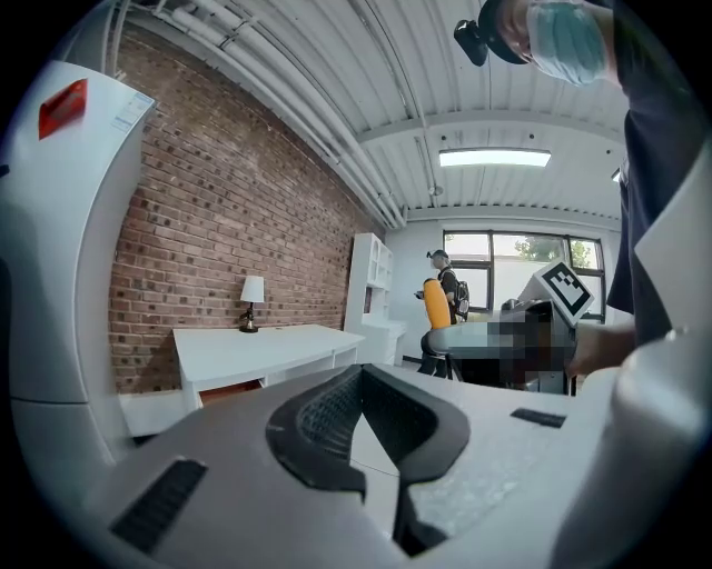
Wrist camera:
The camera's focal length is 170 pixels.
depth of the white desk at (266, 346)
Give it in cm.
86.0 cm
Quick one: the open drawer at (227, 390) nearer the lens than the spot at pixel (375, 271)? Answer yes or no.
yes
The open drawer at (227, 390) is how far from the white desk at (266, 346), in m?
0.317 m
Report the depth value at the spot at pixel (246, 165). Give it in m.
0.973 m
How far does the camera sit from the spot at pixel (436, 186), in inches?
76.4 in
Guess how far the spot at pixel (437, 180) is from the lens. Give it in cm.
227.5 cm
